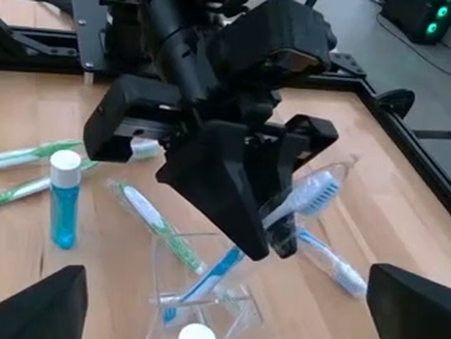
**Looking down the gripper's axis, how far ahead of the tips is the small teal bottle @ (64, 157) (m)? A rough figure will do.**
0.24

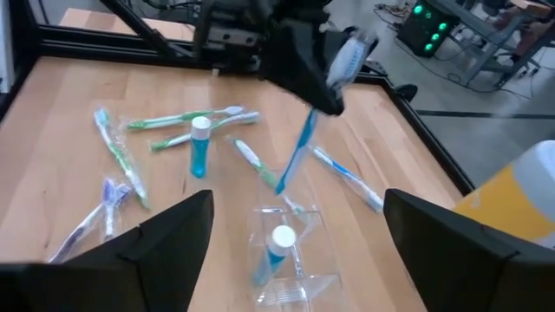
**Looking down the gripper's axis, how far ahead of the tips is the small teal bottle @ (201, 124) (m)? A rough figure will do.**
0.23

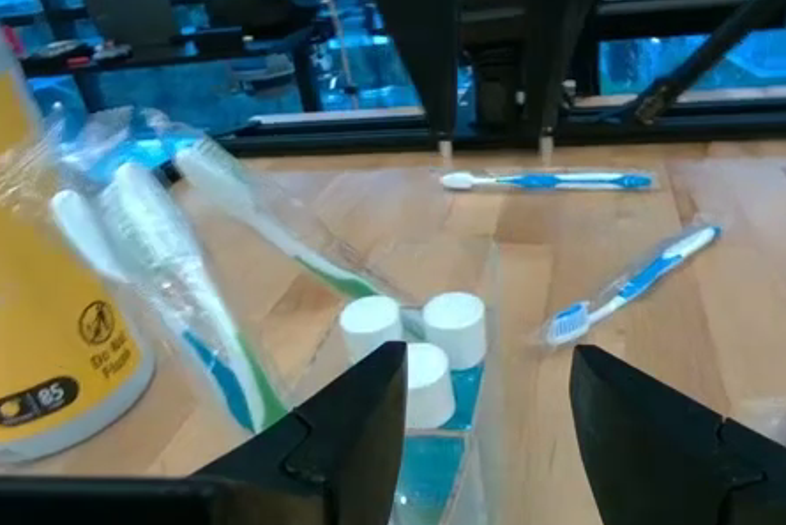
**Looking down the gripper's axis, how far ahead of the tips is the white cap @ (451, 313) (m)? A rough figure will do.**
0.09

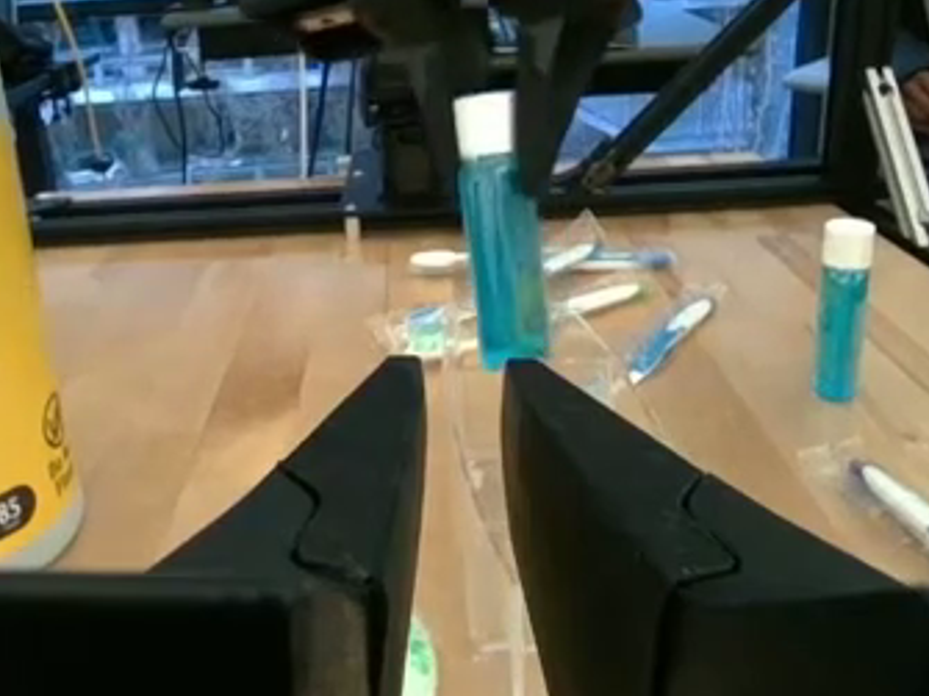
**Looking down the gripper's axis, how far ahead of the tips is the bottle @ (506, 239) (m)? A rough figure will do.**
0.18

